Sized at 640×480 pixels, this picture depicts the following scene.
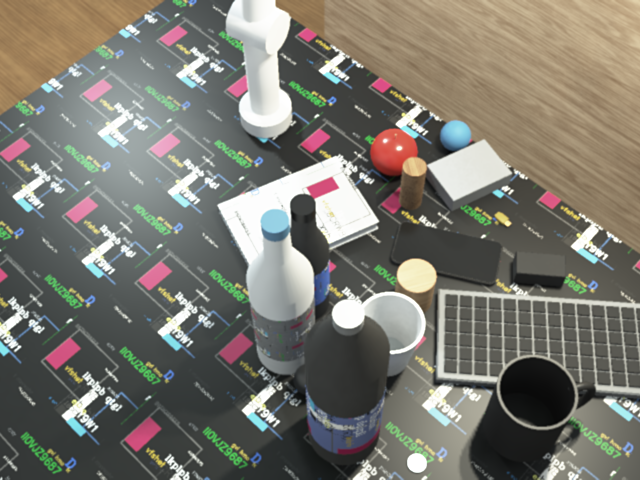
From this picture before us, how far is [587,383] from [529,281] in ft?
0.675

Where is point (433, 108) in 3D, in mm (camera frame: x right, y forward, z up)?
(236, 1901, 274)

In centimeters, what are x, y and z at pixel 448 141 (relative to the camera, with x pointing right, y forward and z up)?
(18.6, 132.5, 14.3)

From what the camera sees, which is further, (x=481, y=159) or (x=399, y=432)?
(x=481, y=159)

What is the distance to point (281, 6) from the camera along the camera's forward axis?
2.842m

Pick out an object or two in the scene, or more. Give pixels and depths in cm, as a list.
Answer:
- box [468,175]: 129.6 cm
- mug [533,404]: 113.7 cm
- bottle [345,383]: 90.1 cm

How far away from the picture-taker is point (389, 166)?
129.1cm

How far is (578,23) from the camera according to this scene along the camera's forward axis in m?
1.464

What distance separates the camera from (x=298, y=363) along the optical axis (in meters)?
1.146

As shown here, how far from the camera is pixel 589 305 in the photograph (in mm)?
1196

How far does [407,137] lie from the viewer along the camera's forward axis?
129.6cm

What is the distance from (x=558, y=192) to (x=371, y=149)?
61.6 centimetres

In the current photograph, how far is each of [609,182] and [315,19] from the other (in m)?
1.396

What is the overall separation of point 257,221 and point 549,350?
42.7cm

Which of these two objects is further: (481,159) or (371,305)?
(481,159)

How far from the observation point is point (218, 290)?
4.041ft

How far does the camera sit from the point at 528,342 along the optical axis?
3.833 feet
